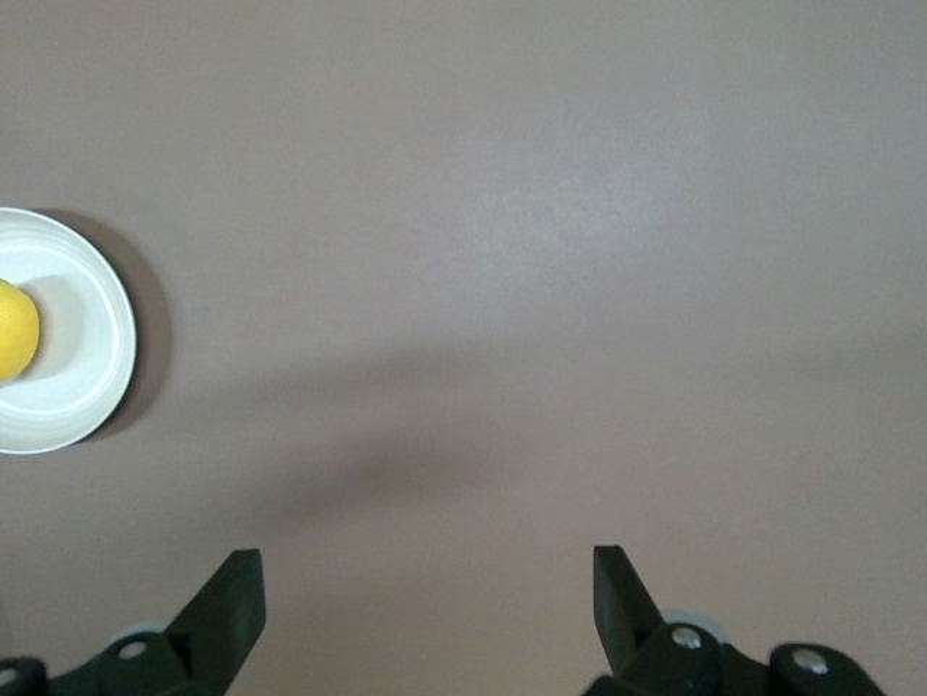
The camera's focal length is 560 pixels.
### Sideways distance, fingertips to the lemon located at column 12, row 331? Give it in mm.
Maybe 341 millimeters to the left.

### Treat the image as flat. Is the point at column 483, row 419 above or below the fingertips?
In the image, the point at column 483, row 419 is above the fingertips.

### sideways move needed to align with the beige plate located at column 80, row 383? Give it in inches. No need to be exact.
12 inches to the left, approximately.

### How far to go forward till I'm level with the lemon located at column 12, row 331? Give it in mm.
Around 279 millimeters to go.

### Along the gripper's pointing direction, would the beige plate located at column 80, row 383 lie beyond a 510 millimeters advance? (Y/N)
N

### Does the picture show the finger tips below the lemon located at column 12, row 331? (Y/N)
Y.

